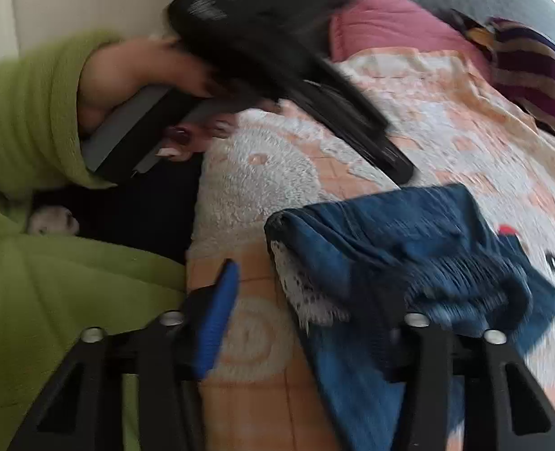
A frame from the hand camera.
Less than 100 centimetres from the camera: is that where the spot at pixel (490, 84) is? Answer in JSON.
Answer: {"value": true}
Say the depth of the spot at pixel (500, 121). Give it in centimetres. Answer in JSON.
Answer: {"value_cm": 42.1}
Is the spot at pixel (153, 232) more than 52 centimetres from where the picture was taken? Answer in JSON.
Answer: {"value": false}
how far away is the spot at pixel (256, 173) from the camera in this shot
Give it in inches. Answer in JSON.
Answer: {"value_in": 11.1}
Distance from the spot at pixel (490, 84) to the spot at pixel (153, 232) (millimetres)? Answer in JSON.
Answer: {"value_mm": 783}
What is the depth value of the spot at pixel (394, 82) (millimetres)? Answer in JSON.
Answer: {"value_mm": 492}
